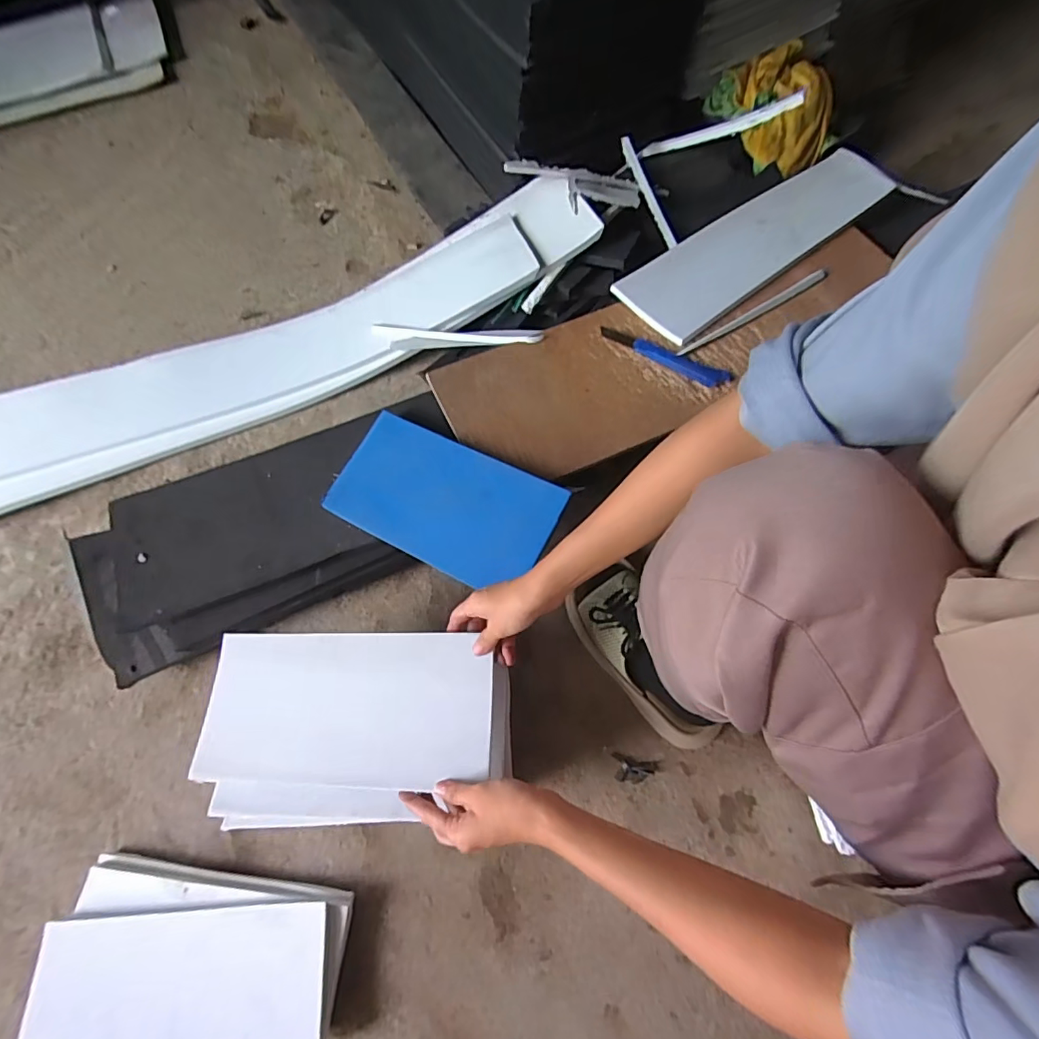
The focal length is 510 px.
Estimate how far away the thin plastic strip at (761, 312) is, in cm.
74.0
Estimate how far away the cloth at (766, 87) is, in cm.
89.8
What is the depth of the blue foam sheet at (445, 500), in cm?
63.4
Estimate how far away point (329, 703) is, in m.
0.494
